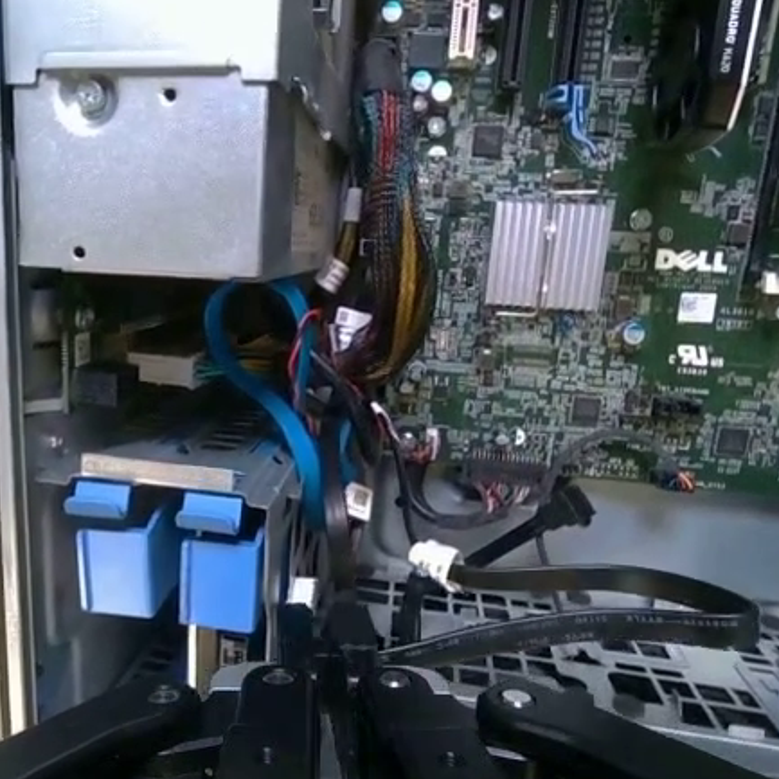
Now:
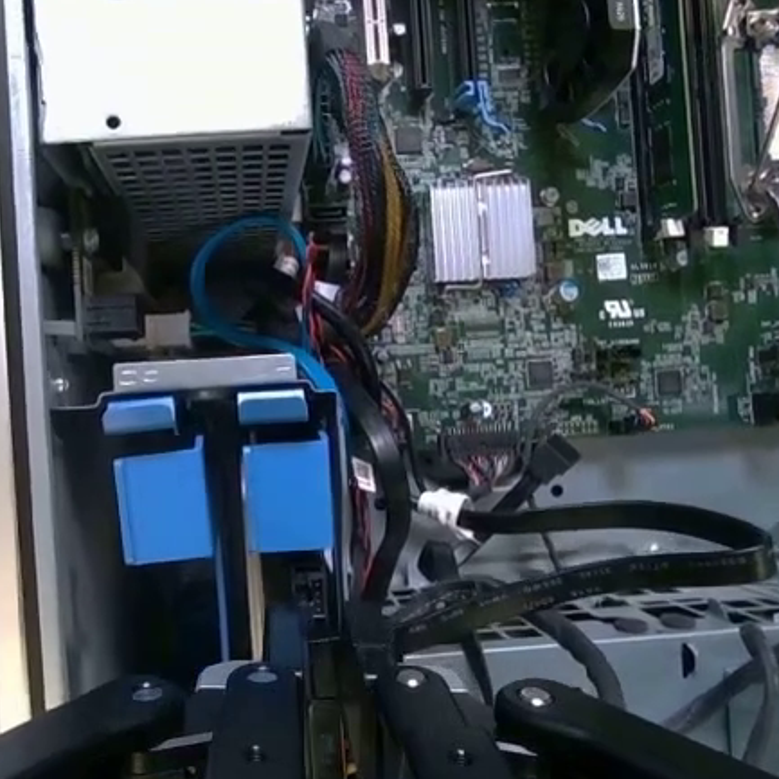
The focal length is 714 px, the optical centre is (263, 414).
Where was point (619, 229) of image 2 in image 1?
[718, 266]
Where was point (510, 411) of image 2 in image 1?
[544, 442]
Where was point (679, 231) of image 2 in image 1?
out of view
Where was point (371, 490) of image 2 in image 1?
[363, 519]
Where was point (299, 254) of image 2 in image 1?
[296, 321]
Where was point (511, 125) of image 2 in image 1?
[613, 132]
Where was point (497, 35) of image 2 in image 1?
[621, 15]
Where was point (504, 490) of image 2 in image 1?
[519, 519]
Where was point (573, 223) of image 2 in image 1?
[662, 254]
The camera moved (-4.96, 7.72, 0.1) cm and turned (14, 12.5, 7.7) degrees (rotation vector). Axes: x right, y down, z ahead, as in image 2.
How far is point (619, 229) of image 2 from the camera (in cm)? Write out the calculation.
Same point in image 1: (718, 266)
Lens distortion: small
Corrected for the turn = (718, 266) rotated by (-14, -12.5, -7.7) degrees = (505, 406)
Disparity in y = 406 - 229 = 177 px
Pixels from centre = 406 - 414 = -8 px
Depth = (focal length * move down - pixels from centre * move ahead) / disparity = (714 * 7.72 - (-8) * 0.1) / 177 = (5512.08 - (-0.8)) / 177 = 5512.88 / 177 = 31.1 cm
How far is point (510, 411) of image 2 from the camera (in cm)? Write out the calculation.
Same point in image 1: (544, 442)
Lens distortion: small
Corrected for the turn = (544, 442) rotated by (-14, -12.5, -7.7) degrees = (395, 588)
Disparity in y = 588 - 411 = 177 px
Pixels from centre = 588 - 414 = 174 px
Depth = (focal length * move down - pixels from centre * move ahead) / disparity = (714 * 7.72 - 174 * 0.1) / 177 = (5512.08 - 17.4) / 177 = 5494.68 / 177 = 31.0 cm
